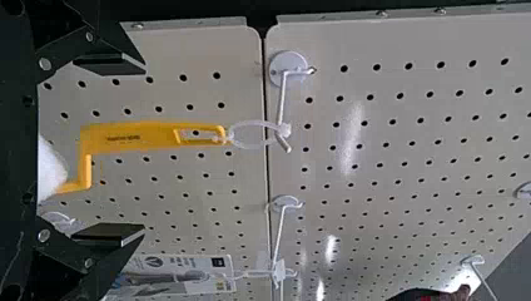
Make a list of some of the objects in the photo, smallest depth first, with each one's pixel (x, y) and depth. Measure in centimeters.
yellow plastic handle brush: [107, 138], 16.9 cm
white pegboard hook: [286, 65], 22.9 cm
white pegboard hook: [281, 203], 33.6 cm
white pegboard hook: [471, 261], 45.1 cm

